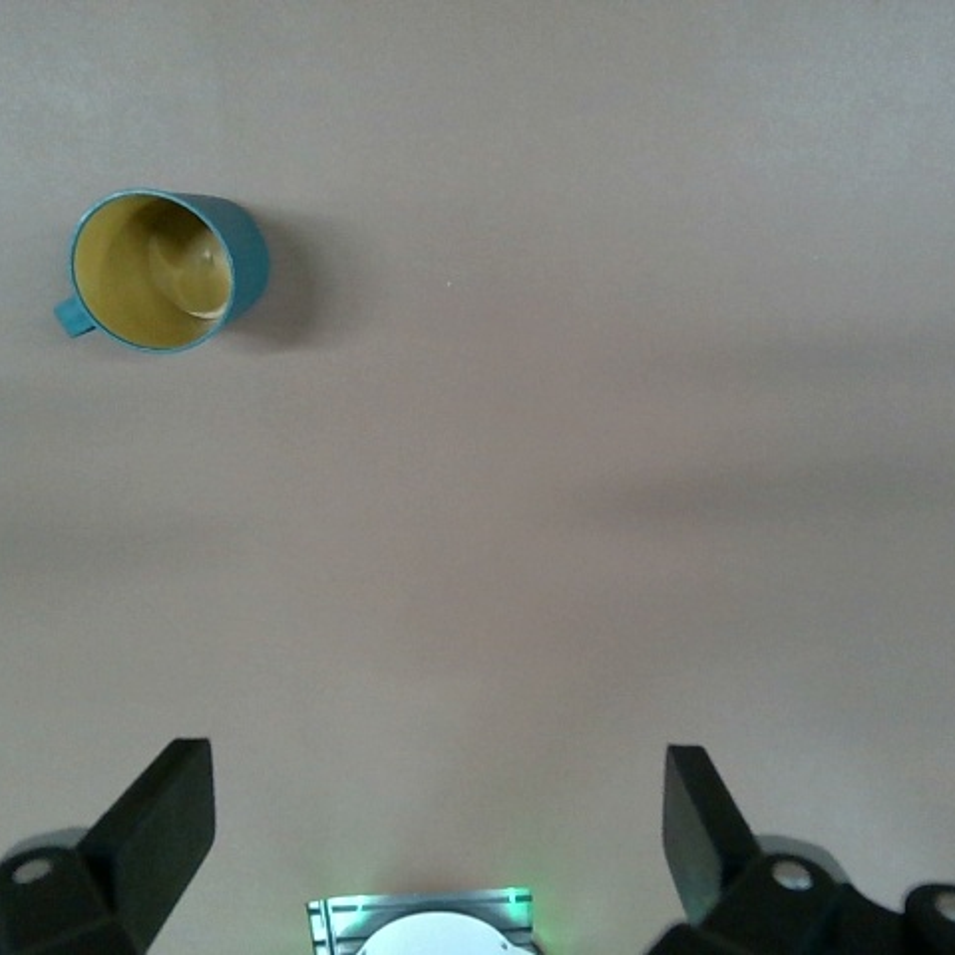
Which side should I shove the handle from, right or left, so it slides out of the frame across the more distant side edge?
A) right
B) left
B) left
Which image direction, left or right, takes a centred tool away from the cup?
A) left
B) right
B) right
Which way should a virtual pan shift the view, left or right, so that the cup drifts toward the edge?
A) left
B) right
B) right
